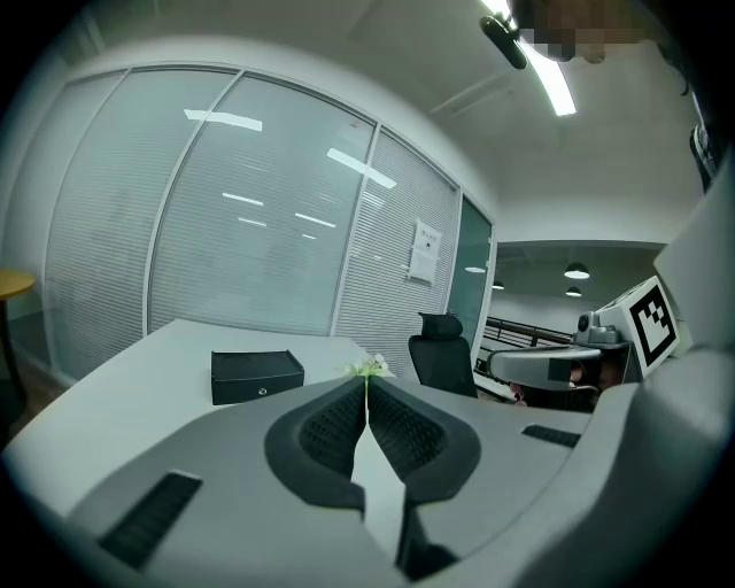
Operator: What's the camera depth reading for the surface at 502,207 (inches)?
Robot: 91.0
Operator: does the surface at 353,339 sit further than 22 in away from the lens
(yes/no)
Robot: yes
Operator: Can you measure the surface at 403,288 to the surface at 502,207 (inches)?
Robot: 101.0
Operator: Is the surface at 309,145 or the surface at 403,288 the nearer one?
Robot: surface at 309,145
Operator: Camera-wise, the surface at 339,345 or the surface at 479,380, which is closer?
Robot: surface at 339,345
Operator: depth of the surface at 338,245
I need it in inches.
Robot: 43.0
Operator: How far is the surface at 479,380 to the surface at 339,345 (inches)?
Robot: 98.3
